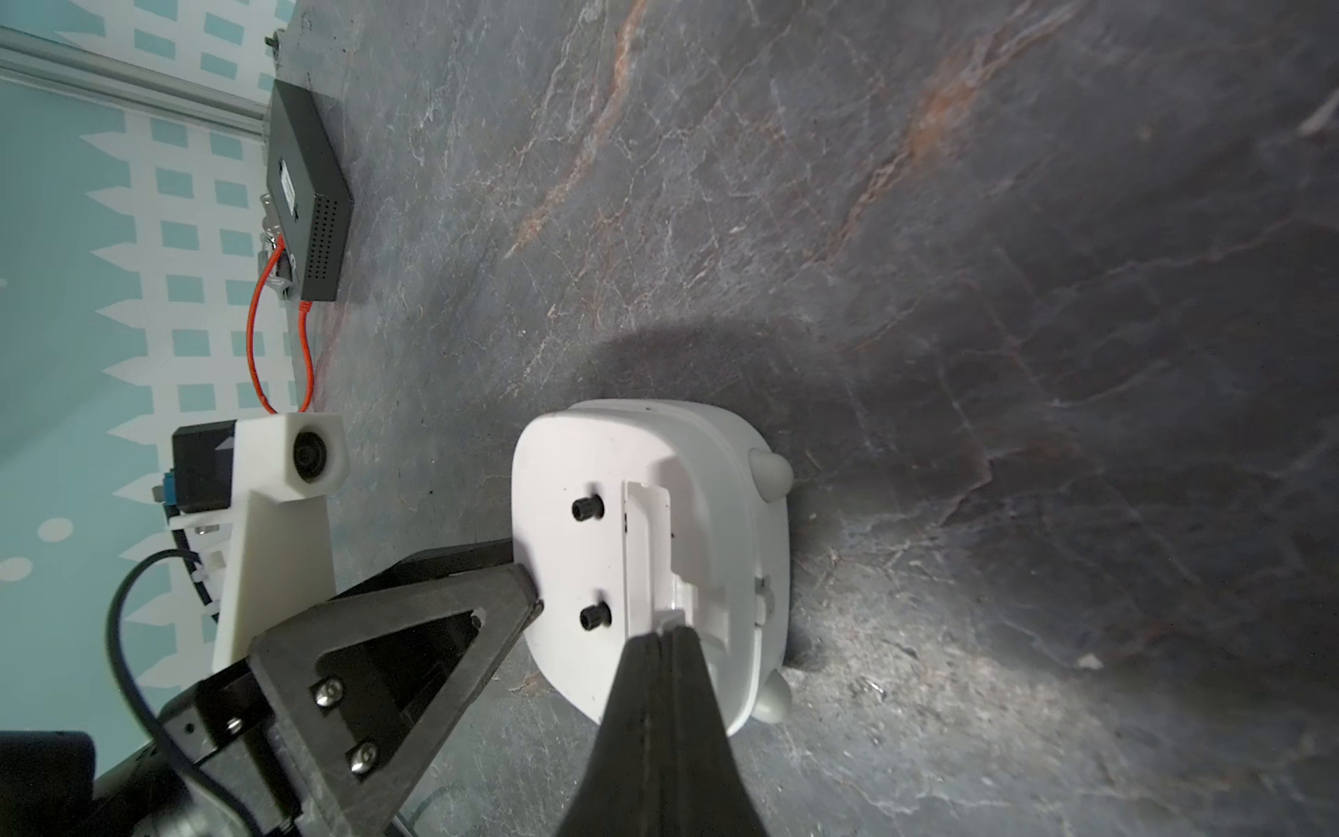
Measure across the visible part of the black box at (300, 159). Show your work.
Actual size ≈ 18.2 cm
Opposite edges: (278, 81), (337, 289)
Size in the image = √((337 − 278)² + (289 − 81)²) = 216 px
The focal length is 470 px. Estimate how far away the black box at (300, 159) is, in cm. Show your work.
Depth = focal length × actual size ÷ size in the image = 470 × 18.2 ÷ 216 = 39.6 cm
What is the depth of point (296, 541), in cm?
17.7
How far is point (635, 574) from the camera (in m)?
0.128
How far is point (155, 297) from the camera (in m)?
0.530
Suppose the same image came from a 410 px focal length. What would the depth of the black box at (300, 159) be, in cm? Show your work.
Depth = focal length × actual size ÷ size in the image = 410 × 18.2 ÷ 216 = 34.5 cm
